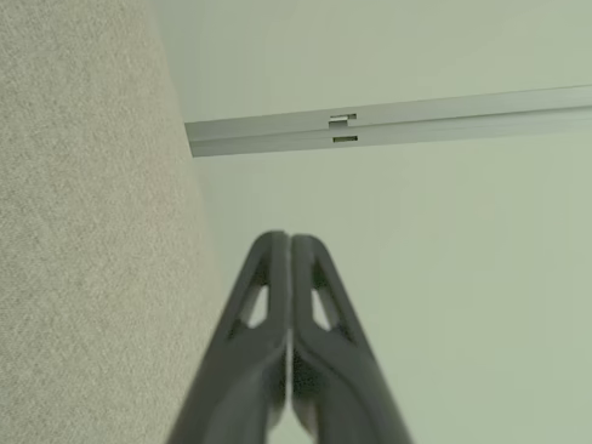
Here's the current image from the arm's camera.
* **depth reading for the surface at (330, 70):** 744 mm
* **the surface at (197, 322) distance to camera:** 427 mm
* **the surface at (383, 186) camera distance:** 860 mm
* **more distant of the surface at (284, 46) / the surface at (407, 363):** the surface at (407, 363)
